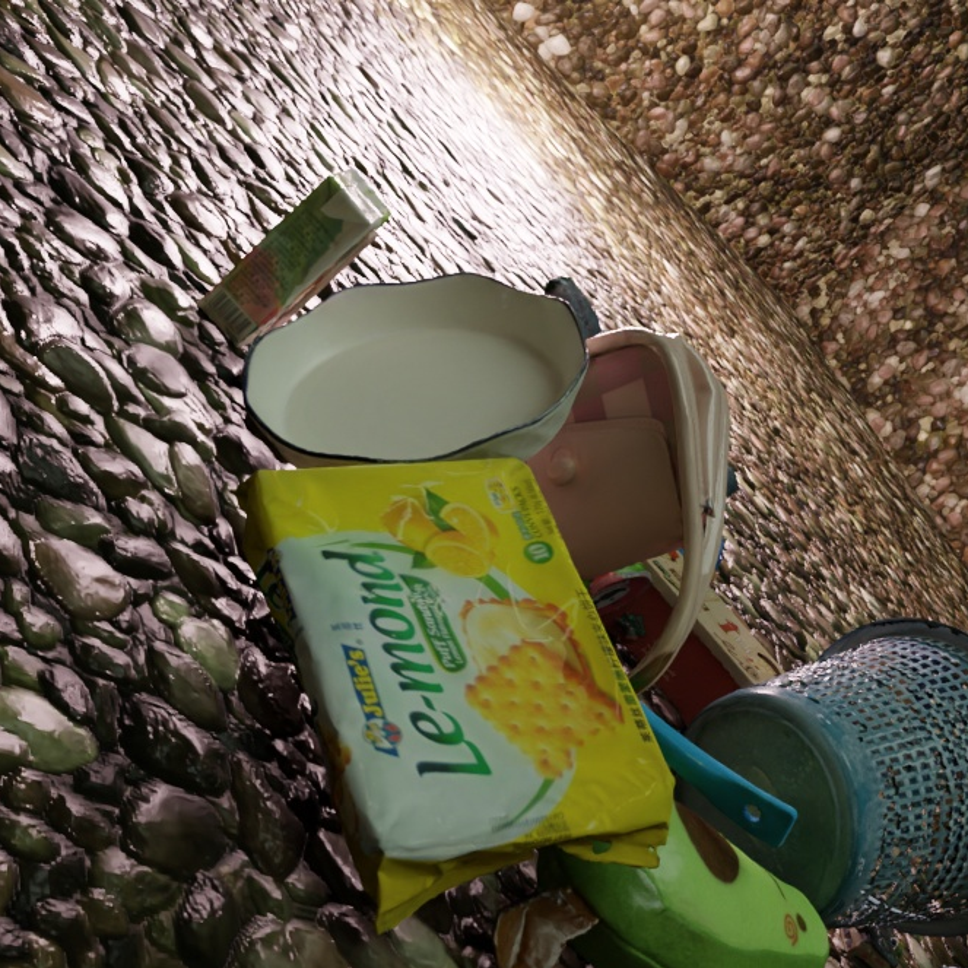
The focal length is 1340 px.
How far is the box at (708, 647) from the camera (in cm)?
103.8
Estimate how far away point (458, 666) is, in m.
0.62
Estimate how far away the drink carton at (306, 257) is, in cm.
83.4
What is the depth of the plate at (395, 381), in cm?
80.6
